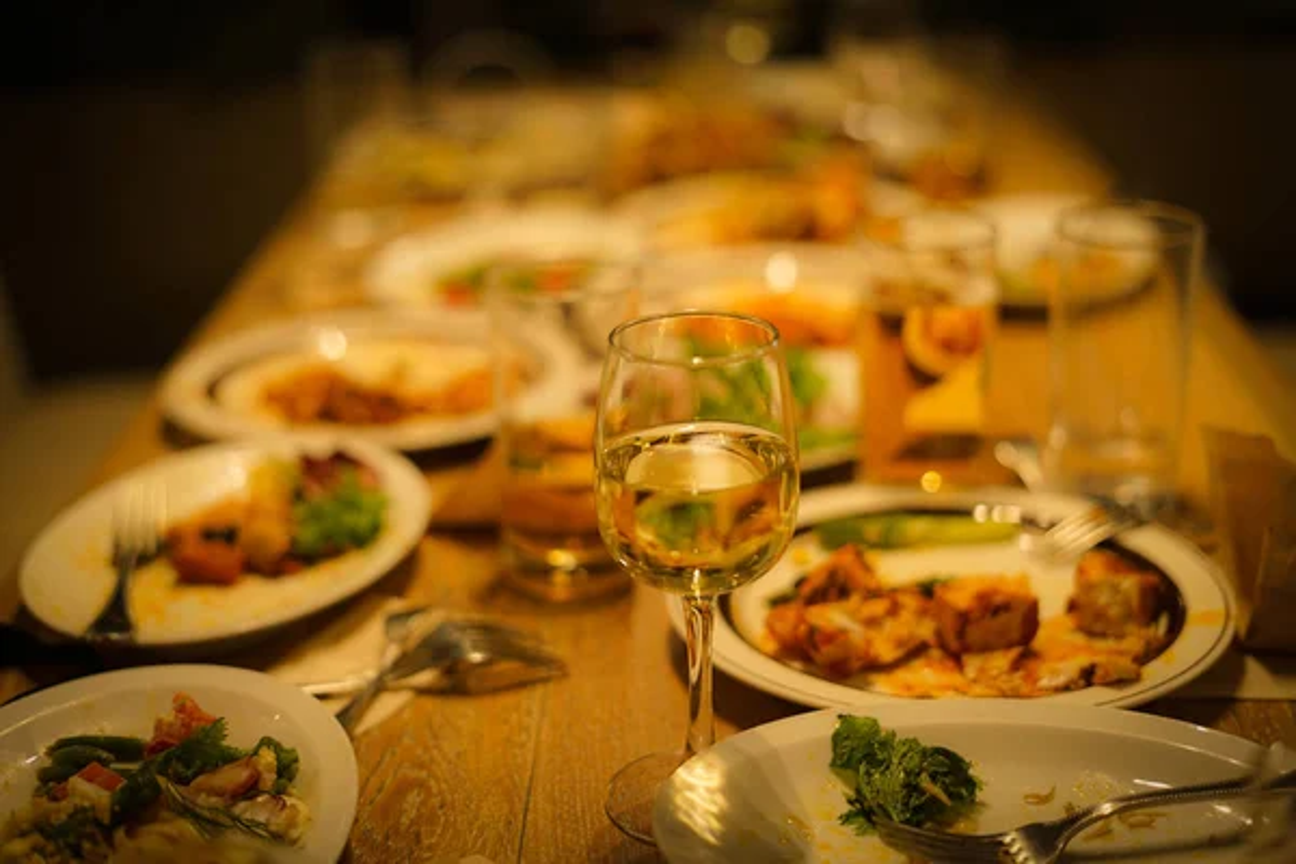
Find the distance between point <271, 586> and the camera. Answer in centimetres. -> 100.3
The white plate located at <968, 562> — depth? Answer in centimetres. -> 100.8
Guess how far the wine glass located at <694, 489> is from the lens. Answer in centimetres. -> 81.9
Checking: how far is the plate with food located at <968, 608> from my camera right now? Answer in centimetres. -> 92.0
